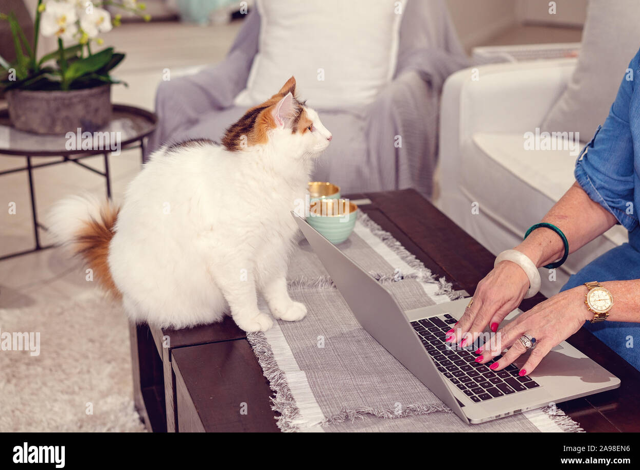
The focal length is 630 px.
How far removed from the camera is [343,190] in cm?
217

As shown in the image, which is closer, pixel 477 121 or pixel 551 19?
pixel 477 121

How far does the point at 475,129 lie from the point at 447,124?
10 cm

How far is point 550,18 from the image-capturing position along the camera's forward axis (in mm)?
6704

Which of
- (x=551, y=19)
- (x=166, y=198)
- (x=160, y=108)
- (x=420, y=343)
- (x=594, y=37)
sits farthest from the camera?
(x=551, y=19)

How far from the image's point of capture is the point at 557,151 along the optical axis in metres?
1.94

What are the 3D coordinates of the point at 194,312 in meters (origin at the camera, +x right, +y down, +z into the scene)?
(-0.20, 0.12, 1.02)

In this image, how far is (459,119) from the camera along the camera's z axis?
212 centimetres

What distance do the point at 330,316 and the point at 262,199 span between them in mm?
225

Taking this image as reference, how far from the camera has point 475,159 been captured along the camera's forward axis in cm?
202

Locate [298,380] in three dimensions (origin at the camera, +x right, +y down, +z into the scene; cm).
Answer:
(-3, 20, 87)

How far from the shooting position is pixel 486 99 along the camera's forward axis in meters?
2.09

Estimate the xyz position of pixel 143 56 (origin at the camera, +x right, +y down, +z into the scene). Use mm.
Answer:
(-1559, -1585, 5600)

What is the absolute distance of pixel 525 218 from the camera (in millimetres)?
1790

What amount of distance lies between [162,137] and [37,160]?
1.23 metres

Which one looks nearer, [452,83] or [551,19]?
[452,83]

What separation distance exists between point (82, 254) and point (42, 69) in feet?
3.57

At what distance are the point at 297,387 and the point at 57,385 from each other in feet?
3.37

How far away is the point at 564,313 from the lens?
2.97ft

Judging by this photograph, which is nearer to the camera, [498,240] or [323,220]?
[323,220]

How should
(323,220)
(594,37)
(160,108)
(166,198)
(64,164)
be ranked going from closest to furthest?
(166,198) → (323,220) → (594,37) → (160,108) → (64,164)

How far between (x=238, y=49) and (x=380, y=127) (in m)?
0.88

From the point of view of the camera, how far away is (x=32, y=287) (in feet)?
7.02
